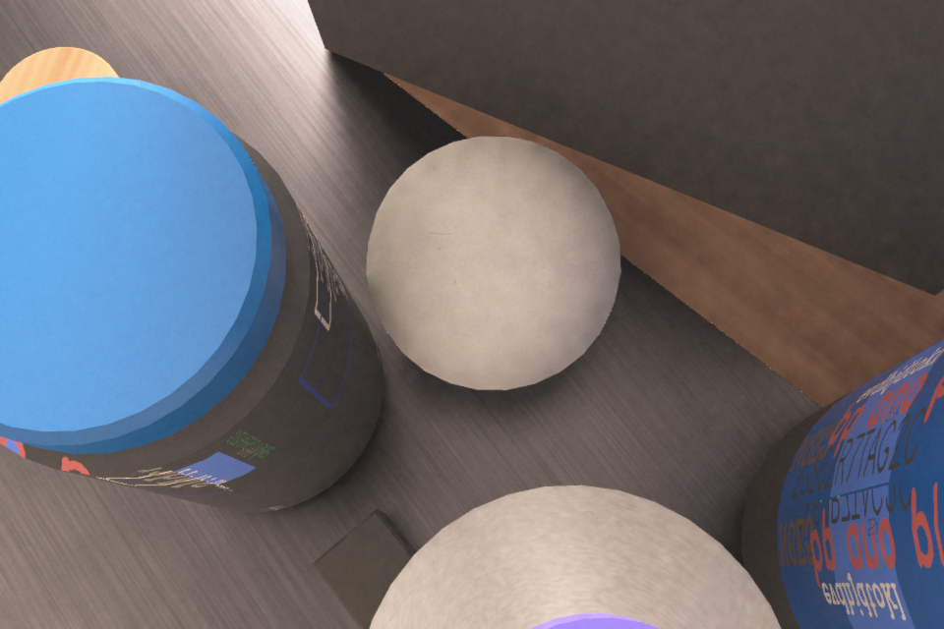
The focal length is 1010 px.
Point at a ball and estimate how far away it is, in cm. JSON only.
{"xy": [493, 262], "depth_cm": 23.3}
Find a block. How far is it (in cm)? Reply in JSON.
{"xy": [365, 565], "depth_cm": 25.9}
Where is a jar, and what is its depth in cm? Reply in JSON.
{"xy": [170, 306], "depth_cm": 16.6}
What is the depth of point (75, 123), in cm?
17.5
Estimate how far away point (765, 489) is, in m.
0.26
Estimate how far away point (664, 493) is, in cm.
28.2
